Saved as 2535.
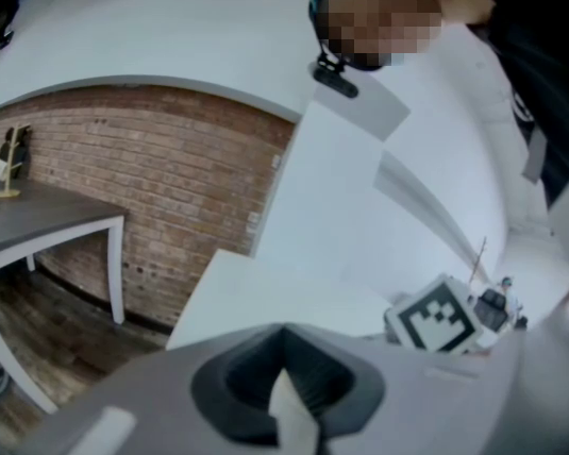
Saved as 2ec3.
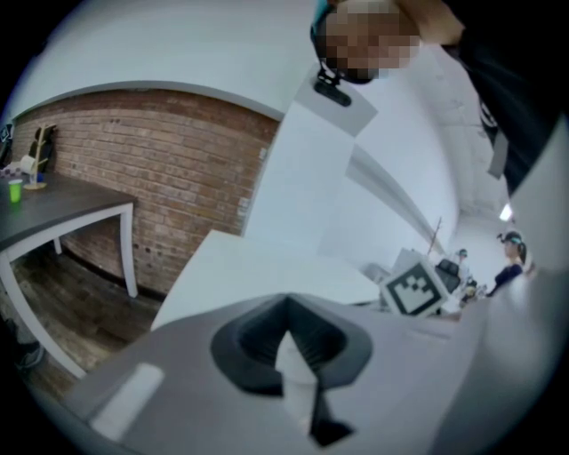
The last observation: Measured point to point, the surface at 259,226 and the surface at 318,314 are 56.7 cm apart.
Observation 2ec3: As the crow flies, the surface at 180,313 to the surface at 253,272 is 22.5 cm.
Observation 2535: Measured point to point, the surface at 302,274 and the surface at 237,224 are 39.8 cm apart.
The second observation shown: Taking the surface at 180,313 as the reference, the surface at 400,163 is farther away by 67.1 cm.
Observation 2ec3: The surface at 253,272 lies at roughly 37.5 cm from the camera.
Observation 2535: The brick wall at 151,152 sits 61.8 cm from the camera.
